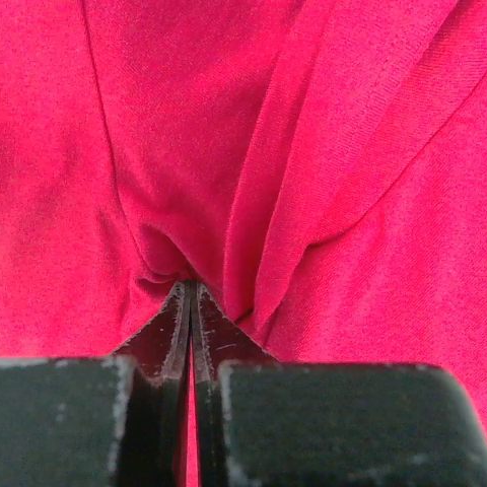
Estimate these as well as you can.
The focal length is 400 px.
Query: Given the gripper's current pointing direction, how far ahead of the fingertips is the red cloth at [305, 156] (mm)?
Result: 7 mm.
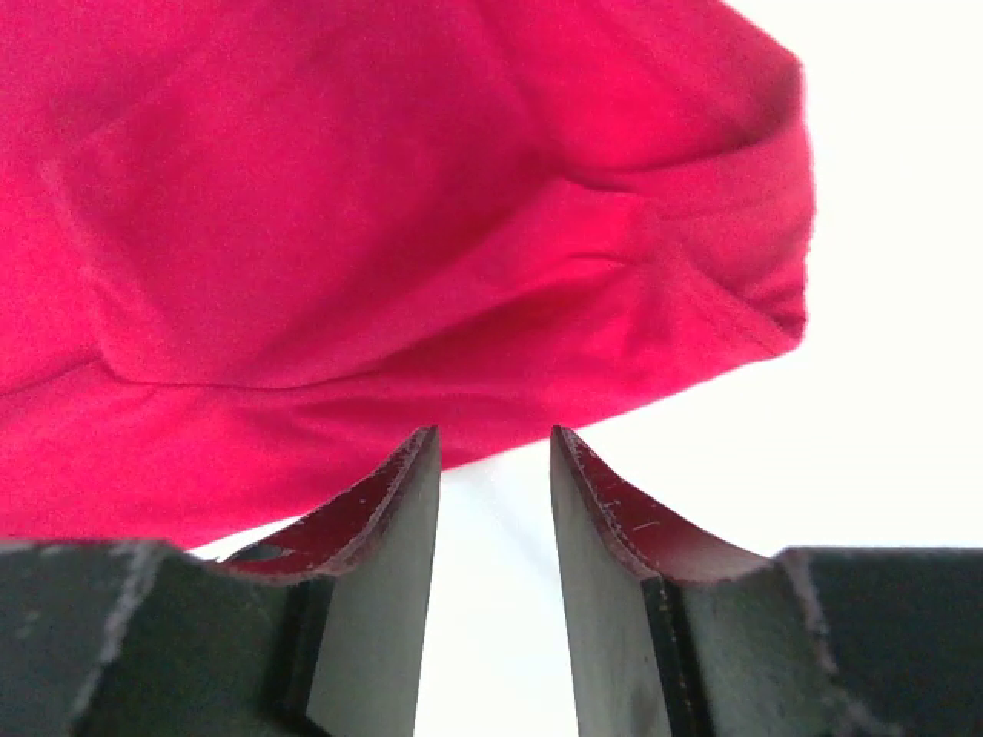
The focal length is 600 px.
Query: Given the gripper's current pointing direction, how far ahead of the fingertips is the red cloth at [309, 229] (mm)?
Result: 79 mm.
